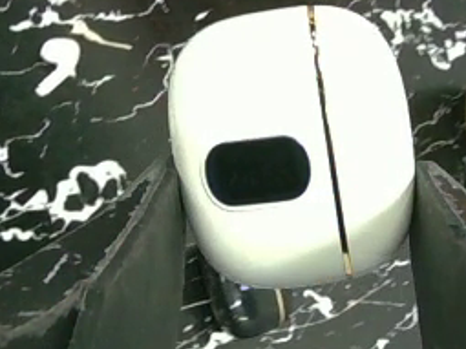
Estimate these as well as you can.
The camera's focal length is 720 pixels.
the white charging case width (real) (centimeters): 4.3
the white charging case camera depth (centimeters): 12.5
